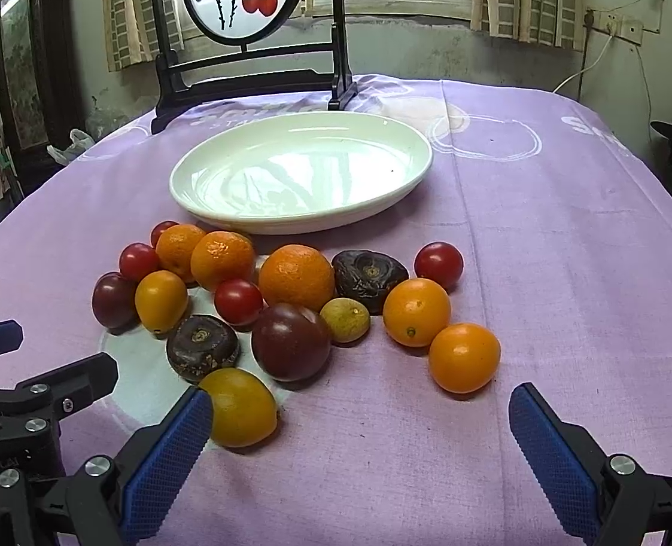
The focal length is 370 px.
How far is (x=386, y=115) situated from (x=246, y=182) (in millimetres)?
252

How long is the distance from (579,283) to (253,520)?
252 mm

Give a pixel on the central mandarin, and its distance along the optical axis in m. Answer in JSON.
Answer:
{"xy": [297, 276], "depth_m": 0.207}

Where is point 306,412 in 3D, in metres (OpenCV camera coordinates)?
(-0.016, 0.071, 0.179)

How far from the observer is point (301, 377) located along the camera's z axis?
182 mm

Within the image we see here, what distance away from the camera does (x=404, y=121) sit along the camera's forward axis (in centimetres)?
47.3

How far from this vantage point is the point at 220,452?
164mm

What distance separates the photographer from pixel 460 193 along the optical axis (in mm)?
327

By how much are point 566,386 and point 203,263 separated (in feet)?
0.756

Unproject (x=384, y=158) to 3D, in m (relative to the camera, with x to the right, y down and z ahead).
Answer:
(0.051, -0.124, 0.380)

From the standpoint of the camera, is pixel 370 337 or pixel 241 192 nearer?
pixel 370 337

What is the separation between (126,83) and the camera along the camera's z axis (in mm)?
1263

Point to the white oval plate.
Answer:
[218, 212]

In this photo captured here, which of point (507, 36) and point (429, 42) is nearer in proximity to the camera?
point (507, 36)

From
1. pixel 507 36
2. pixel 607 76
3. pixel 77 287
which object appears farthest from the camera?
pixel 607 76

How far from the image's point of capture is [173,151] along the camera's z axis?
0.479 meters

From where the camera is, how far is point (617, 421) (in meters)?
0.142

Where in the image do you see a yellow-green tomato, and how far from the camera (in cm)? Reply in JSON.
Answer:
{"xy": [240, 408], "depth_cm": 15.4}

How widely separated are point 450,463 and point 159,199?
380mm

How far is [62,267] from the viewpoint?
0.988 ft
